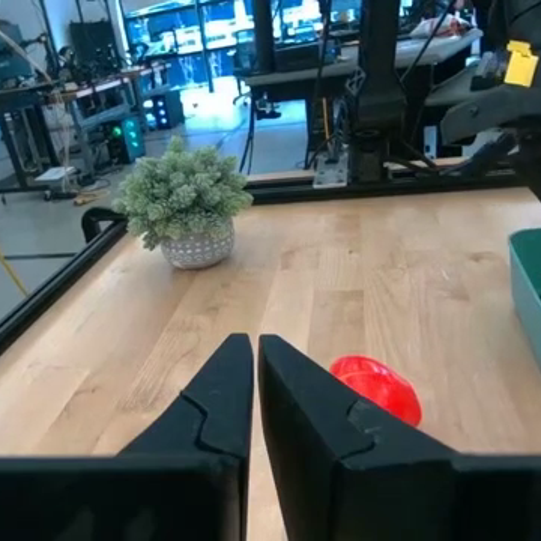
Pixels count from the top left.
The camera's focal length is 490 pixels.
Question: Where is the red toy fruit at pixel [356, 370] relative to the fuzzy pale-green potted plant in the image, left or right?
Answer: right

Question: Depth relative to the camera, the red toy fruit at pixel [356, 370] vs the fuzzy pale-green potted plant: closer or farther?
Answer: closer

Question: Should the red toy fruit at pixel [356, 370] go down or up in the frame in order to reach the fuzzy pale-green potted plant?
Answer: up

